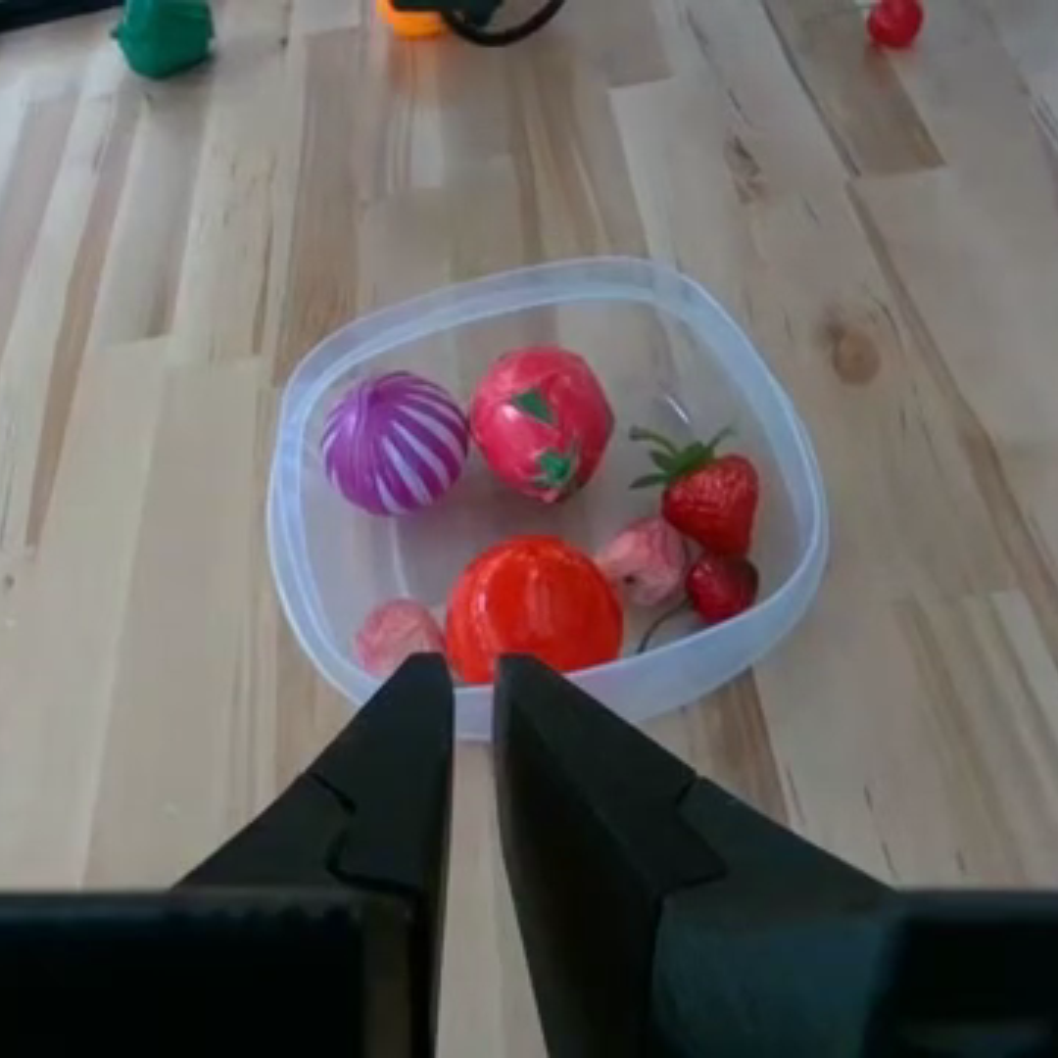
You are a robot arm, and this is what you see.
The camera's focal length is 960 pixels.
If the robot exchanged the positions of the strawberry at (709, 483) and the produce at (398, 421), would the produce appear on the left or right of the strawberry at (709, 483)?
Right
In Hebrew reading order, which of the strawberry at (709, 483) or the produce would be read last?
The produce
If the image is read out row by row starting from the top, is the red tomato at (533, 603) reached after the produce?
Yes
